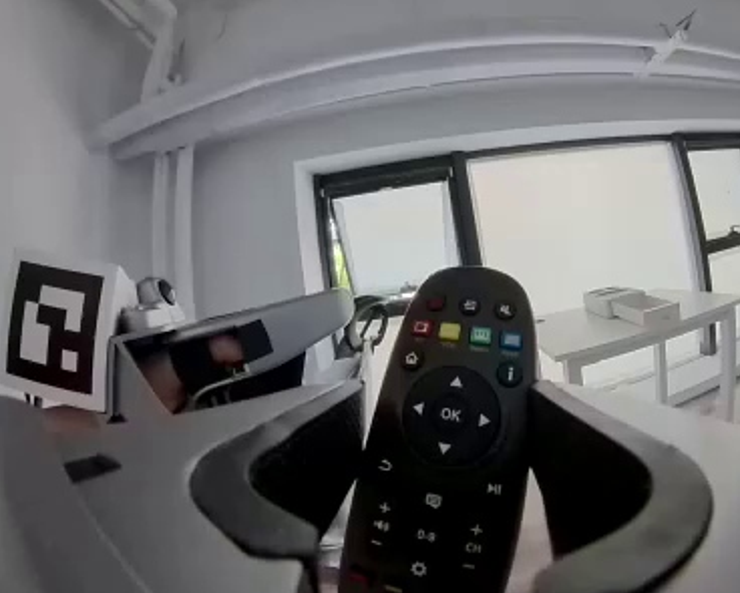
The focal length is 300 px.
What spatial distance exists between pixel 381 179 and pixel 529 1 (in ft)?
4.779

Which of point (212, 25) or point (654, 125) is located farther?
point (212, 25)

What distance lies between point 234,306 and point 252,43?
1545mm

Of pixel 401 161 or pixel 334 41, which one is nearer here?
pixel 334 41

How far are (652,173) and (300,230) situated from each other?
236.5 centimetres

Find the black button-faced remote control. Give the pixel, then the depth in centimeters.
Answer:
(447, 471), 9.8 centimeters

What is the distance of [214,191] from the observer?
5.644ft

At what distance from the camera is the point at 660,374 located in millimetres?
1197

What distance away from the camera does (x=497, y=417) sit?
3.84 inches

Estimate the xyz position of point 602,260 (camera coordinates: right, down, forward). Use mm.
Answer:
(1467, -183, 1565)

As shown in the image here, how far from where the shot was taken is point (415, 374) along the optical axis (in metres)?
0.109

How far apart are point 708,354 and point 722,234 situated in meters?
0.938

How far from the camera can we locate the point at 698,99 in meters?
0.957

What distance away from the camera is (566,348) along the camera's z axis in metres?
0.872

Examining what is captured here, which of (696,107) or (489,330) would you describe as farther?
(696,107)

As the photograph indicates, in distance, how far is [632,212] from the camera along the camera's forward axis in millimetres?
1475

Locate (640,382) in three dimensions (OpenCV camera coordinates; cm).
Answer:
(170.4, 66.4, 150.1)

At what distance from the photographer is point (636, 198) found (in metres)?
1.454
